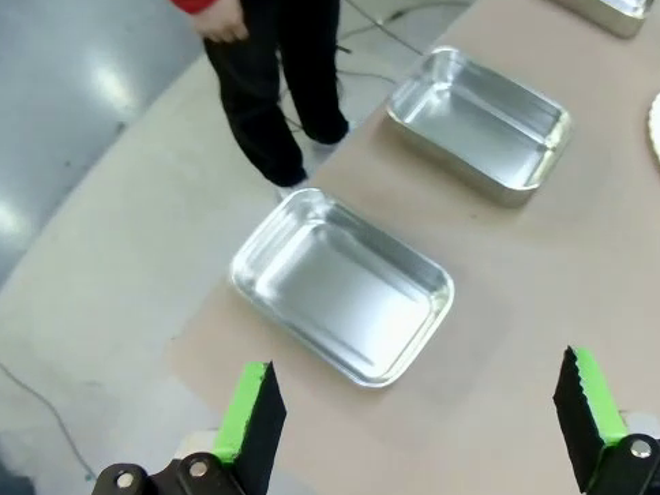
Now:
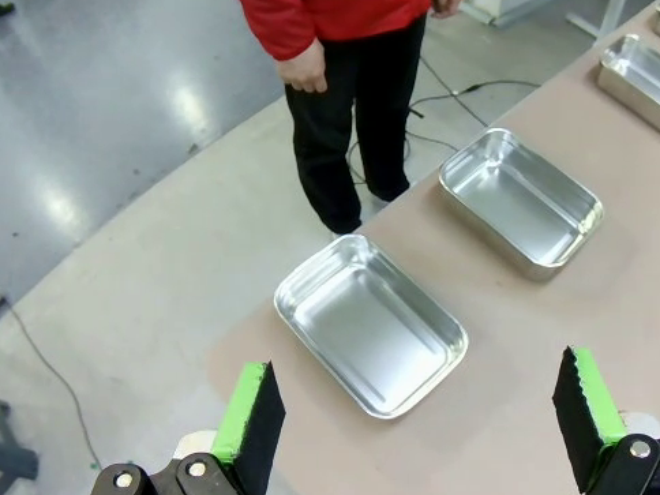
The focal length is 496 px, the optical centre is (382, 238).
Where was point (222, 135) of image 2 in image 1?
[148, 107]
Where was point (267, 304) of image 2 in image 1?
[224, 282]
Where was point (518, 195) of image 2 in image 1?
[475, 117]
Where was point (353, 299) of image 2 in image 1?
[317, 259]
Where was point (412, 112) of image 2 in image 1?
[339, 48]
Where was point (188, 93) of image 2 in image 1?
[106, 71]
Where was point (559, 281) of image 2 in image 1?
[536, 203]
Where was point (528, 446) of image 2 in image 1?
[534, 386]
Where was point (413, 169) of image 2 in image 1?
[350, 108]
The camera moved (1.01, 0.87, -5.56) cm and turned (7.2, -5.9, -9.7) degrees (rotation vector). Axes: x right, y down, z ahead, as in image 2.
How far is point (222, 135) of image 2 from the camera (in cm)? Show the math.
Match in image 1: (148, 107)
Lens distortion: too large to triangulate
Depth by eye ≈ 187.1 cm
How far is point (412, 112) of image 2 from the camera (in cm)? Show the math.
Match in image 1: (339, 48)
Lens distortion: too large to triangulate
Depth by eye ≈ 188.4 cm
